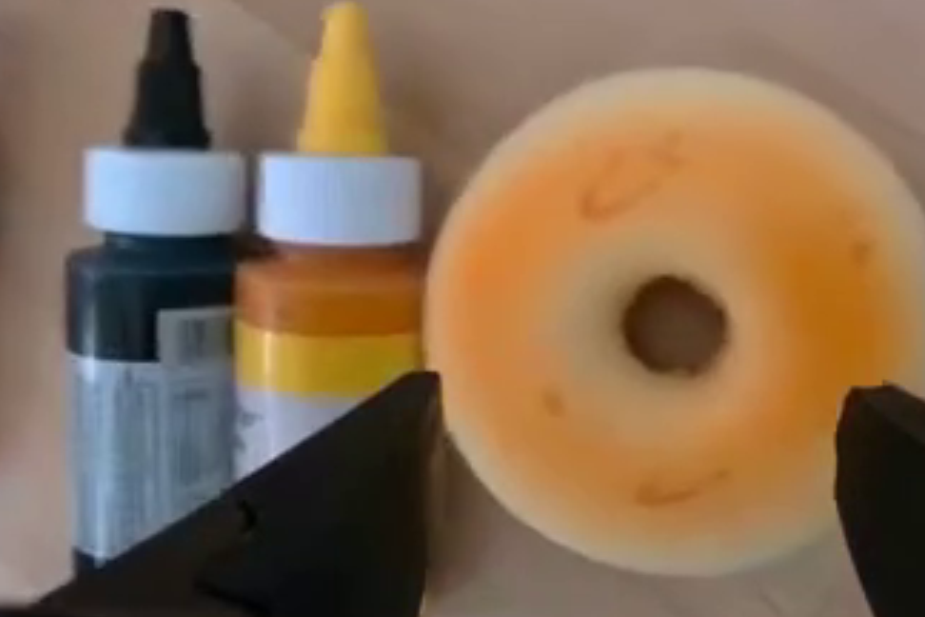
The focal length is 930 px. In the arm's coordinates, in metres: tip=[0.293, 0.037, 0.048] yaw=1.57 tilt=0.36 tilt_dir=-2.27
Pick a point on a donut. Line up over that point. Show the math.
Donut: pixel (680, 184)
Going straight down, the gripper lands at: (702, 324)
Offset right in the picture ~ -0.001 m
Offset up in the picture ~ 0.024 m
Picture right, in the arm's axes = (cos(yaw), sin(yaw)) = (cos(1.57), sin(1.57)) = (0.001, 1.000)
Picture up, in the arm's axes = (-sin(yaw), cos(yaw)) = (-1.000, 0.001)
Move = offset right * picture right + offset up * picture up = -0.001 * (0.001, 1.000) + 0.024 * (-1.000, 0.001) = (-0.024, -0.001) m
Goal = tip + move = (0.293, 0.037) + (-0.024, -0.001) = (0.269, 0.036) m
Distance to move = sqrt((-0.024)**2 + (-0.001)**2) = 0.024 m
Lined up before the move (within 0.02 m)? 0.024 >= 0.02, so no
